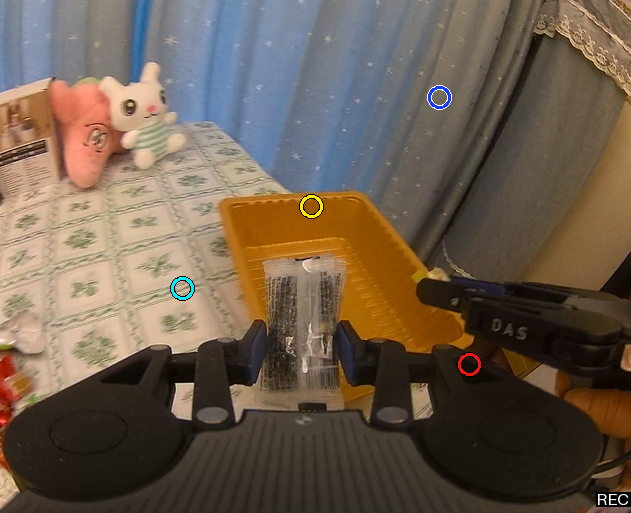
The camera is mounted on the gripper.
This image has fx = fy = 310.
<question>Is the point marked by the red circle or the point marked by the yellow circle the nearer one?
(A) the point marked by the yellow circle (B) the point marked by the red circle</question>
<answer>(B) the point marked by the red circle</answer>
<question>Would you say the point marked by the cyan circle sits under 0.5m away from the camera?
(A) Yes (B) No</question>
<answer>(A) Yes</answer>
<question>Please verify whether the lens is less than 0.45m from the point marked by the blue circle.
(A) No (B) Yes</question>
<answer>(A) No</answer>
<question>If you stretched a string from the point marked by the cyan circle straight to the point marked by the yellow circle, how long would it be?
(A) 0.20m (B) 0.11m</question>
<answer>(A) 0.20m</answer>
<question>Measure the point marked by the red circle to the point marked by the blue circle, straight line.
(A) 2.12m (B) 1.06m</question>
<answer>(B) 1.06m</answer>
